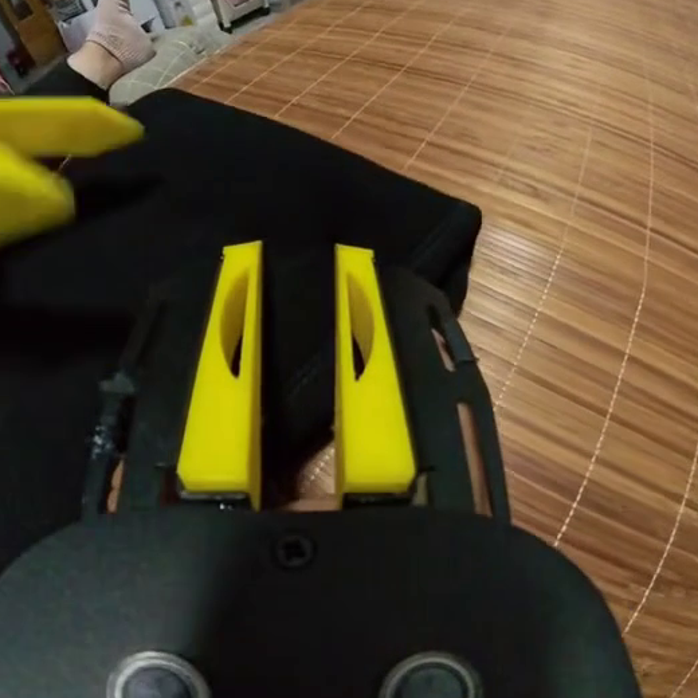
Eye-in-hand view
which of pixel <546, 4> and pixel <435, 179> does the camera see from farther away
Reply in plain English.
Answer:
Looking at pixel <546, 4> and pixel <435, 179>, the one further back is pixel <546, 4>.
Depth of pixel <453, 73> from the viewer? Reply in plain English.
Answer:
In this image, the depth of pixel <453, 73> is roughly 30.7 cm.
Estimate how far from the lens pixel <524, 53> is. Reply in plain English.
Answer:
Looking through the camera, pixel <524, 53> is about 31.5 cm away.
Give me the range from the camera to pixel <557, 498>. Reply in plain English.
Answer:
The depth at pixel <557, 498> is 17.3 cm.
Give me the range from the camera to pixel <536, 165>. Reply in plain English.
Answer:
Along the camera's viewing axis, pixel <536, 165> is 24.9 cm out.
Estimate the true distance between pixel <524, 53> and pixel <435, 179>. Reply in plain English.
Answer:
The distance from pixel <524, 53> to pixel <435, 179> is 25.2 cm.
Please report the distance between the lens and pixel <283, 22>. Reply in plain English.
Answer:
Pixel <283, 22> has a depth from the camera of 39.5 cm.
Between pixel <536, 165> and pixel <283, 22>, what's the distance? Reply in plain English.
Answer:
The distance from pixel <536, 165> to pixel <283, 22> is 42.4 cm.
